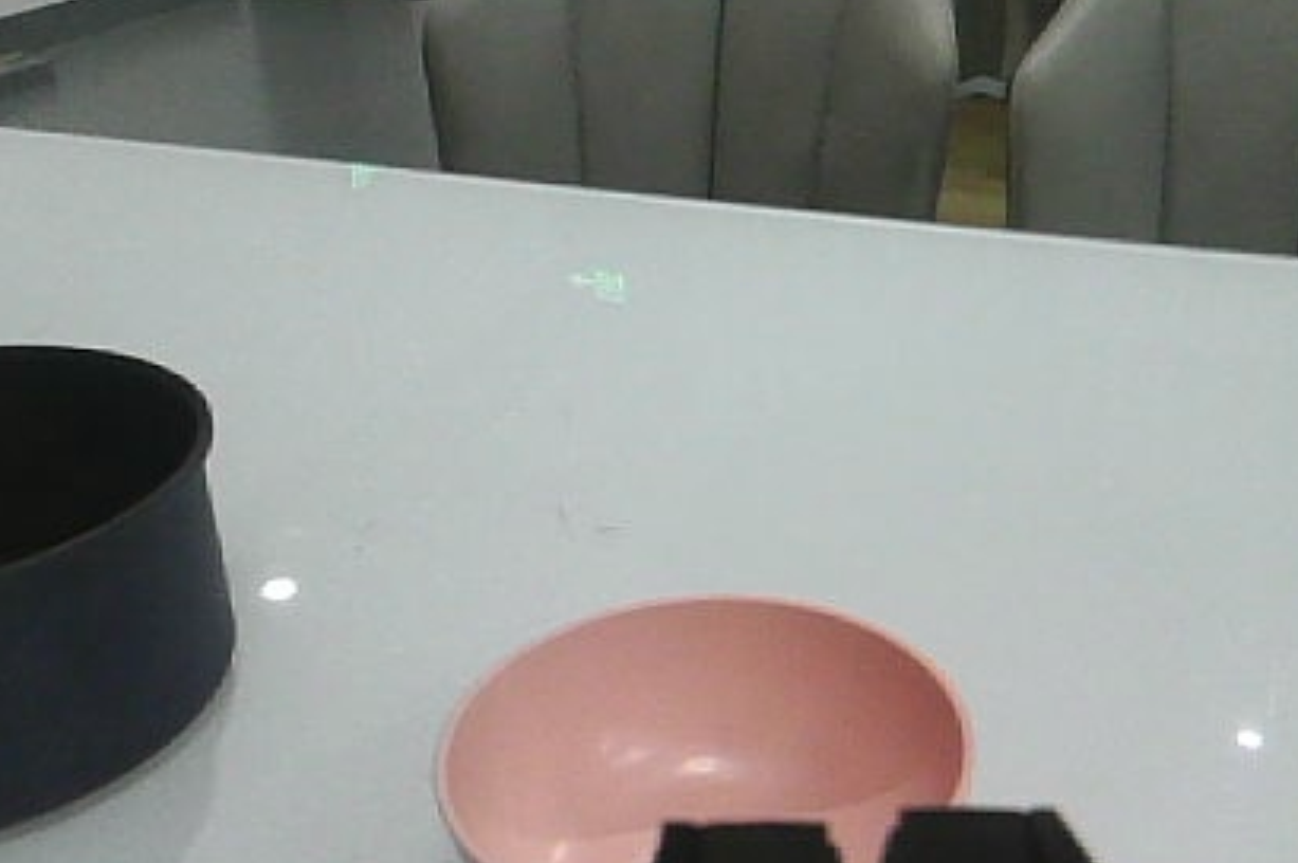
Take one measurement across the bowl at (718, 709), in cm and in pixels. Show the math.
True size ≈ 13.3 cm
Opposite edges: (456, 835), (954, 694)
Apparent size = √((954 − 456)² + (835 − 694)²) = 518 px
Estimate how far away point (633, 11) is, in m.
1.34
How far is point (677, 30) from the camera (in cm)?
134.2
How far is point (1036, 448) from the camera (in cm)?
66.0
